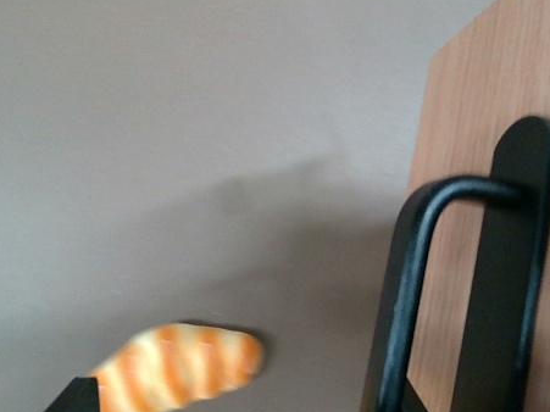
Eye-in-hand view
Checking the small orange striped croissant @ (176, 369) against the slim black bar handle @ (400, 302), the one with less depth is the slim black bar handle.
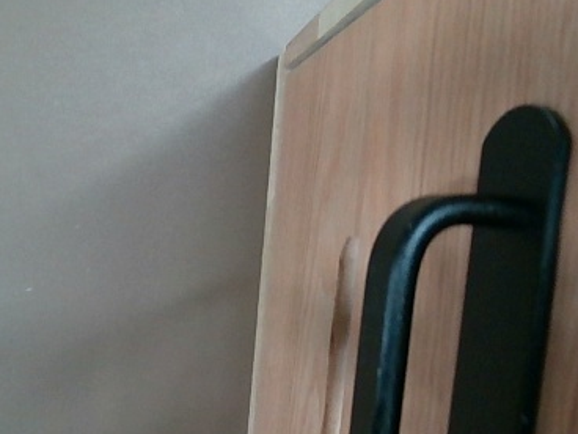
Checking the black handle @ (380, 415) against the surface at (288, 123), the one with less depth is the black handle @ (380, 415).
